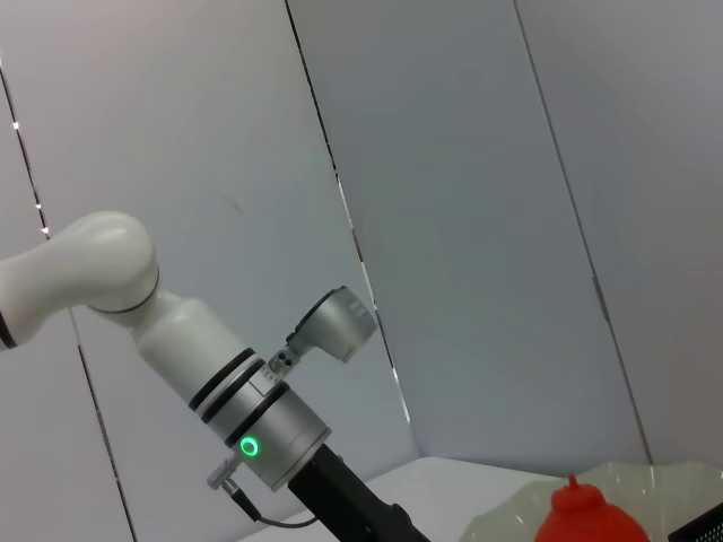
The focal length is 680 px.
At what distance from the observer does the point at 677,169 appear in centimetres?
57.4

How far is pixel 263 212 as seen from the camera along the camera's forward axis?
0.952 meters

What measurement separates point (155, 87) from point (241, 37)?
0.495 feet

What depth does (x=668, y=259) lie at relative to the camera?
59.7cm

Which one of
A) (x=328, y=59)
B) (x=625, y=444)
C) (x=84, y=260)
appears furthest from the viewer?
(x=328, y=59)

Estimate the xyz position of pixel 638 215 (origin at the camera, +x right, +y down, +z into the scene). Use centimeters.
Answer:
(24.0, -5.1, 61.4)

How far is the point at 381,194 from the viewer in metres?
0.944

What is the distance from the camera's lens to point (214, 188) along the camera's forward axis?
92.4 centimetres

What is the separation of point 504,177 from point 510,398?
0.259 meters

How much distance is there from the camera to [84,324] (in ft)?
2.710

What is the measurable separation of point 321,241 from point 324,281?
0.060 metres

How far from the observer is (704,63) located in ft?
1.763

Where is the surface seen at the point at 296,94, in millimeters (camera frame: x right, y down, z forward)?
(-107, -262, 1005)

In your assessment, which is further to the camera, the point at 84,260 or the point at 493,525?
the point at 493,525

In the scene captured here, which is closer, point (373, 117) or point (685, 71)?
point (685, 71)

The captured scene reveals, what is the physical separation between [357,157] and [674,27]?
1.636 ft

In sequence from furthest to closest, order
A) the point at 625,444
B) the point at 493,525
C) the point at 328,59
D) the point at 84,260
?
the point at 328,59 > the point at 625,444 > the point at 493,525 > the point at 84,260

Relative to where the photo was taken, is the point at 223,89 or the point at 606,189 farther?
the point at 223,89

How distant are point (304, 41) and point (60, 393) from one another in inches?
23.31

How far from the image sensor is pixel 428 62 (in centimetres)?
80.8

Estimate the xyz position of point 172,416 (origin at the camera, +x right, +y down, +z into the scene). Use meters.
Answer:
(-0.246, 0.179, 0.859)

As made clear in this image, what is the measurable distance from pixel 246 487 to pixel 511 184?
1.680ft

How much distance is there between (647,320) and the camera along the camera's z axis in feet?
2.053
